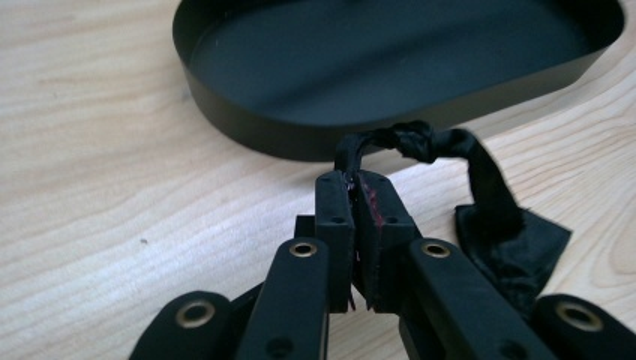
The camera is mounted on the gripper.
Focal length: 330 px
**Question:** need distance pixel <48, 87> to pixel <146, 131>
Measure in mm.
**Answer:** 67

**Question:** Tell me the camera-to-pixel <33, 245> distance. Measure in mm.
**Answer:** 136

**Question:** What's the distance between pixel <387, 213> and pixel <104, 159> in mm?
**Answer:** 147

